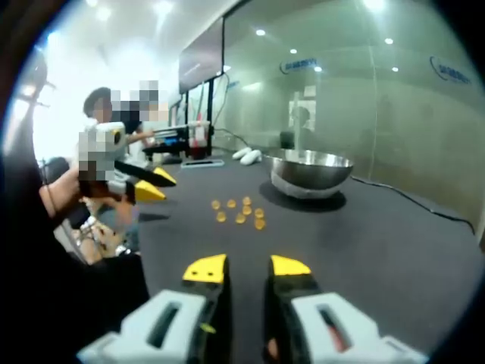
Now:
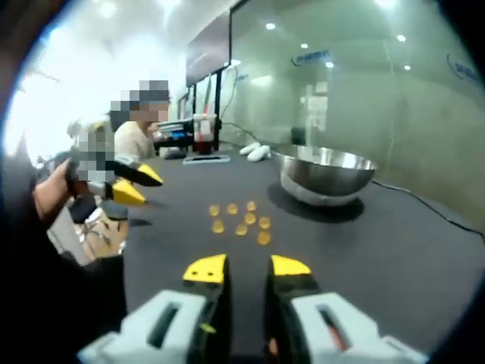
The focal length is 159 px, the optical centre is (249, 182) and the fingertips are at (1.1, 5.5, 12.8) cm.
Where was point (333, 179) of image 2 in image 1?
[316, 175]
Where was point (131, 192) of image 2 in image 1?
[152, 190]
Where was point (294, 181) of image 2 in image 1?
[282, 179]
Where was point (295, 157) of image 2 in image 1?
[283, 159]
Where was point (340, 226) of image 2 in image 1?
[325, 215]
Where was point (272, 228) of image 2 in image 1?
[266, 217]
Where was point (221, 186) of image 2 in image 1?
[219, 186]
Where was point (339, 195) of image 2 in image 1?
[321, 188]
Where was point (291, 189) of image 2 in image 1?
[280, 186]
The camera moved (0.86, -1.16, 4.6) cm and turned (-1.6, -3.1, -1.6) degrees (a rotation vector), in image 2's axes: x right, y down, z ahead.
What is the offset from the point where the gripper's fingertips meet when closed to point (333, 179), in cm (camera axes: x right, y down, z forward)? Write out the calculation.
Same point in image 1: (316, 175)
Lens distortion: small
Corrected for the turn = (316, 175) rotated by (1.6, 3.1, 1.6) degrees = (327, 172)
Shift in y = 172 - 179 = -7 px, too small to triangulate
Depth ≈ 18.7 cm
Right of the camera ≈ 11.0 cm
Down from the camera ≈ -0.5 cm
From the fingertips = (right, down, depth) - fingertips = (11.0, -0.5, 18.7) - (1.1, 5.5, 12.8) = (9.9, -6.0, 5.9) cm
If I closed now, would that point be between the fingertips? no
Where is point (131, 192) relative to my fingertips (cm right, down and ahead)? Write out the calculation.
Same point in image 1: (152, 190)
Lens distortion: too large to triangulate
Depth ≈ 16.6 cm
Right of the camera ≈ -15.4 cm
Down from the camera ≈ 1.3 cm
From the fingertips = (right, down, depth) - fingertips = (-15.4, 1.3, 16.6) - (1.1, 5.5, 12.8) = (-16.5, -4.2, 3.8) cm
If I closed now, would that point be between the fingertips? no
